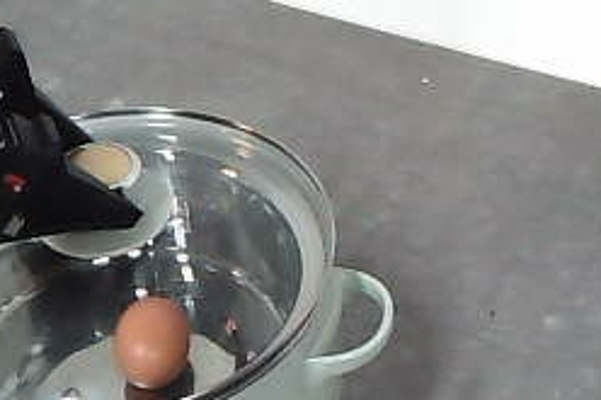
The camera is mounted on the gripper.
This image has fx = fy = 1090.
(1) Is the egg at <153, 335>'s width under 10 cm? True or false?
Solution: true
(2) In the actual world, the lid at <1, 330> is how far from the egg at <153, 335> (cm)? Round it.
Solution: 10
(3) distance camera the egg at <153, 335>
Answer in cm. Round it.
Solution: 60
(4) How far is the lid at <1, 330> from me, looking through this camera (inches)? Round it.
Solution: 25
